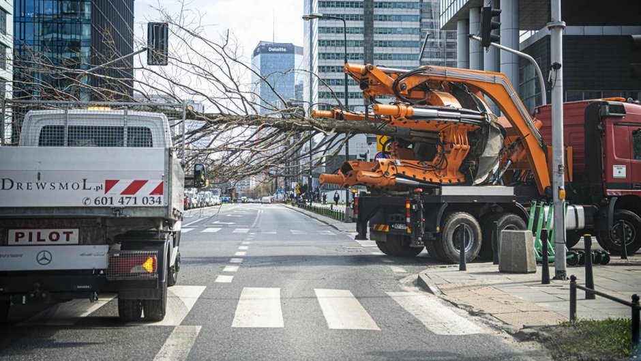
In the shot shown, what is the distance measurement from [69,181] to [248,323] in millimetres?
2604

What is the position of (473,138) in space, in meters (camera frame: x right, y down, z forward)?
(3.47, -0.96, 15.30)

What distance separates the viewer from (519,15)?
46.9m

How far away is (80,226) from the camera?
22.4 ft

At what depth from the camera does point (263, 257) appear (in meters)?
16.4

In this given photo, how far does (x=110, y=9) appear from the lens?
68750 mm

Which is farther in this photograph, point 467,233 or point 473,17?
point 473,17

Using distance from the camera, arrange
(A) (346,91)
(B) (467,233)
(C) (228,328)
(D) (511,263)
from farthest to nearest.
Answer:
(A) (346,91) > (B) (467,233) > (D) (511,263) > (C) (228,328)

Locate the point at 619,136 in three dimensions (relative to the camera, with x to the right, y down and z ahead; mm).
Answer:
(7153, -1060, 16156)

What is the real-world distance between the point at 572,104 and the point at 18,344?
1401 cm

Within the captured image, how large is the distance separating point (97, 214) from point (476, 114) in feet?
33.4

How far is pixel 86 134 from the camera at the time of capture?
27.2ft

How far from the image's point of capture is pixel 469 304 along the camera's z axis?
30.3 feet

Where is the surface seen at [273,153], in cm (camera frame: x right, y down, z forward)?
(-110, -63, 1565)

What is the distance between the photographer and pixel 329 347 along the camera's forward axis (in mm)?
6617

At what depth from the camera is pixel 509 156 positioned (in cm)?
1608

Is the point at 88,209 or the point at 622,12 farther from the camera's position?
the point at 622,12

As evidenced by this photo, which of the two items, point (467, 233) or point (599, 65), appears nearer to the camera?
point (467, 233)

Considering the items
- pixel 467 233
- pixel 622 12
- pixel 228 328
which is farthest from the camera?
pixel 622 12

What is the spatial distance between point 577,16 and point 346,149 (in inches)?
784

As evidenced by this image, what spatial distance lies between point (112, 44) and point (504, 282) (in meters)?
9.59

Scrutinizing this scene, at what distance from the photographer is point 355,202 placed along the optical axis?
1611cm

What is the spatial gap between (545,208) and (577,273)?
329cm
